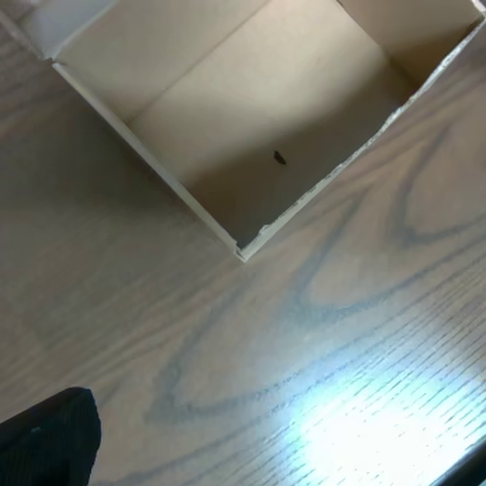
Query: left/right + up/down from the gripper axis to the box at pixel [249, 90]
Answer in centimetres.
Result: Move the gripper 4.0 centimeters to the left and 3.2 centimeters up.
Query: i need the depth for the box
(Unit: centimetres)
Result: Estimated at 33.4 centimeters.
